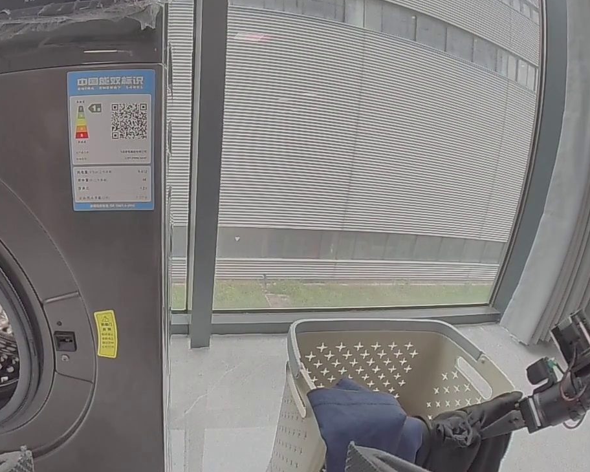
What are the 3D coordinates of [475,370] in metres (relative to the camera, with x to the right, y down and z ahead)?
(0.364, 0.241, 0.620)

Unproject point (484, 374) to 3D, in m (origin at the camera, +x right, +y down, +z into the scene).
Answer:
(0.371, 0.240, 0.596)

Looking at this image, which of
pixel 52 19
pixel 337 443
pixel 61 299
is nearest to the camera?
pixel 52 19

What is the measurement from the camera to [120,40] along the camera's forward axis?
0.21 m

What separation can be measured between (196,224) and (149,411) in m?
0.65

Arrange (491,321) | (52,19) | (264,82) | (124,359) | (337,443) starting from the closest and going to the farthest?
(52,19) < (124,359) < (337,443) < (264,82) < (491,321)

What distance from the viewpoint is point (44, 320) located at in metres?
0.25

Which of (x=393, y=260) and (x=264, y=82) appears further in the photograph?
(x=393, y=260)

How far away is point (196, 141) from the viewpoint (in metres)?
0.86

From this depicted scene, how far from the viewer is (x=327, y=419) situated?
376 mm

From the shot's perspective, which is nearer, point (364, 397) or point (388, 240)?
point (364, 397)

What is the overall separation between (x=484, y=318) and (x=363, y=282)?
28.20 inches

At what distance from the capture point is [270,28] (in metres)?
0.97

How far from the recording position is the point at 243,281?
1183 mm

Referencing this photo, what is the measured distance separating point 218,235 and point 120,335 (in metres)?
0.84

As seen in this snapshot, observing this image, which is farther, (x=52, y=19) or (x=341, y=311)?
(x=341, y=311)

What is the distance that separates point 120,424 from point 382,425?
31.6cm

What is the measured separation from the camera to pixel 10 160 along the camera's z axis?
200 millimetres

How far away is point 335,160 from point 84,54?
101.8 centimetres

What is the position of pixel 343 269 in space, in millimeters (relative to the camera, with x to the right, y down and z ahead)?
(185, 125, 1316)

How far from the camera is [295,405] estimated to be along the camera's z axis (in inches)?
20.42

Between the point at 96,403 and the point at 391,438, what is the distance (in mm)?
358

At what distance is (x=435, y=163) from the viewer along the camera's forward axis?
52.14 inches
